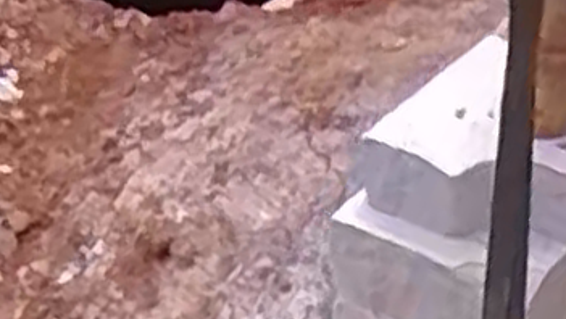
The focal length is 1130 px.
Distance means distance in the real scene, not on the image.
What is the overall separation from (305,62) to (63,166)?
14.24 inches

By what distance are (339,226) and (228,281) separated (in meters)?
0.290

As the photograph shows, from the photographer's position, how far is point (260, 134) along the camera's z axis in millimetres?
1495

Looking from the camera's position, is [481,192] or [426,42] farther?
[426,42]

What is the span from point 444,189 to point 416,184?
2.9 cm

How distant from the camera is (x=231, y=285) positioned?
4.272 ft

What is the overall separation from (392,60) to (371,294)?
0.518 meters

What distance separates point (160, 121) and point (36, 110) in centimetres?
21.8

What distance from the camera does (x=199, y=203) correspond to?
141.0 cm

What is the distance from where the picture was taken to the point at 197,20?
6.045 feet

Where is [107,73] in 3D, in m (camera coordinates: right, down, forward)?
(-0.268, -0.132, 1.758)

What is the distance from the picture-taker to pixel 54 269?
1369 millimetres

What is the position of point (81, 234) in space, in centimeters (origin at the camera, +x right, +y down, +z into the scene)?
(-24.9, 9.3, 141.1)

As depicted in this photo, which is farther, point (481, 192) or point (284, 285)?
point (284, 285)

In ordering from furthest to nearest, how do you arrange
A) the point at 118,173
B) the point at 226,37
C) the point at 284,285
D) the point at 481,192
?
the point at 226,37
the point at 118,173
the point at 284,285
the point at 481,192

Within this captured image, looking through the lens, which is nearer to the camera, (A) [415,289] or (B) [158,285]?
(A) [415,289]

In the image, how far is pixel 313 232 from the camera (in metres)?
1.340

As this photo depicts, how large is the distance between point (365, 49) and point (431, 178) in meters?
0.579

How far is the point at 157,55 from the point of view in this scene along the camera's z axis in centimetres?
179.0

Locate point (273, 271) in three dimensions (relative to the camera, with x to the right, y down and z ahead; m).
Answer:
(-0.011, 0.130, 1.306)

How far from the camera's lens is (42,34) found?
1866 millimetres

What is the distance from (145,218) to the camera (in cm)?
140.9

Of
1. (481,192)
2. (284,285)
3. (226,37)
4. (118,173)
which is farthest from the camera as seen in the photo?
(226,37)
